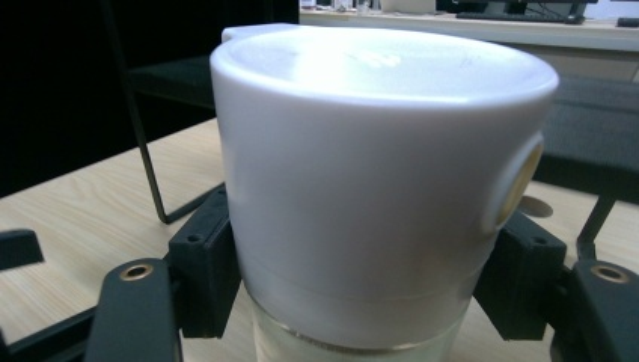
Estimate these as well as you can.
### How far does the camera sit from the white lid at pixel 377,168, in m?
0.051 m.

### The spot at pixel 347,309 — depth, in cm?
6.9 cm.

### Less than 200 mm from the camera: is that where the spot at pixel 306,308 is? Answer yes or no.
Yes.

